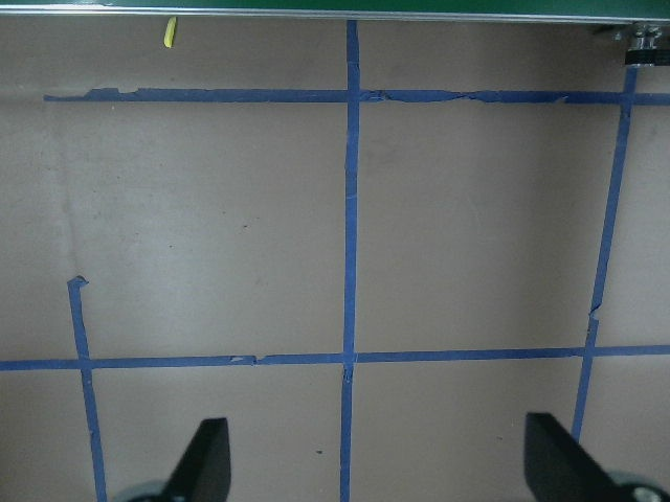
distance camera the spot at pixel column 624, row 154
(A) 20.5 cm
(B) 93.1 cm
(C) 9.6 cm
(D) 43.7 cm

(D)

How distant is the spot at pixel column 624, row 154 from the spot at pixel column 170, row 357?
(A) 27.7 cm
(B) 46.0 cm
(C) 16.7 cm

(B)

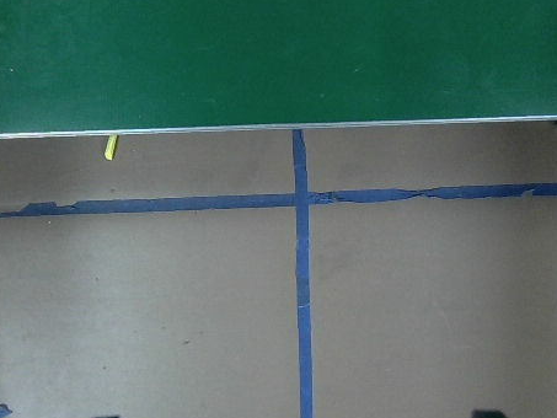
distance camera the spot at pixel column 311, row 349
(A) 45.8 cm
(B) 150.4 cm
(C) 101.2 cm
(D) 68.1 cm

(A)

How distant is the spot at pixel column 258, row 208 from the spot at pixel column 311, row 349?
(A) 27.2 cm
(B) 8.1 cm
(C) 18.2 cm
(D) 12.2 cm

(D)

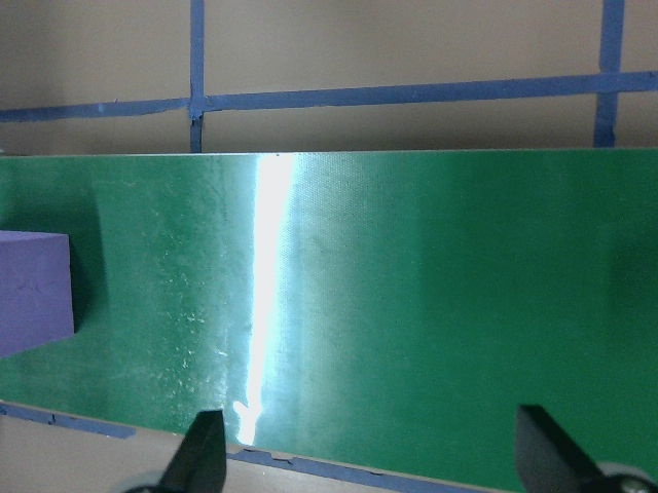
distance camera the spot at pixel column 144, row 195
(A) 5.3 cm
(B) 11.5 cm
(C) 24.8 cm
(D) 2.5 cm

(C)

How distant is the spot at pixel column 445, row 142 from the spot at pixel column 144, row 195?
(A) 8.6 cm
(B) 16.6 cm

(B)

